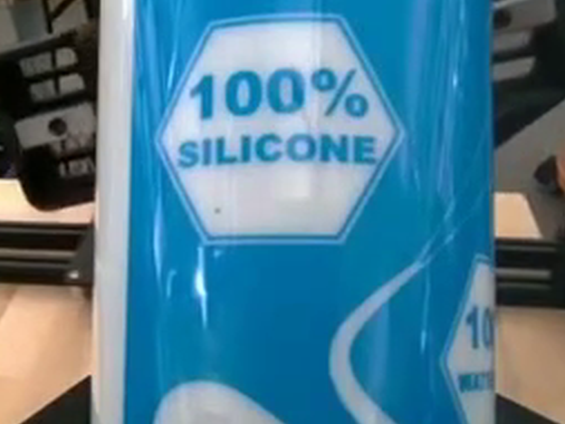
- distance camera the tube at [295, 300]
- 2.6 inches
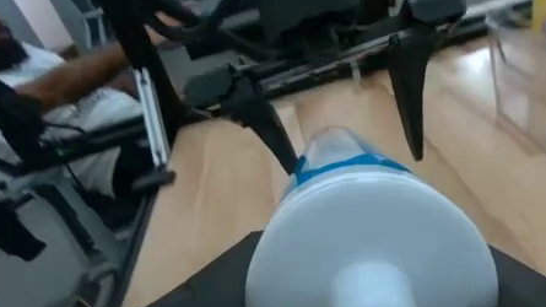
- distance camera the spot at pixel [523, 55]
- 13.5 inches
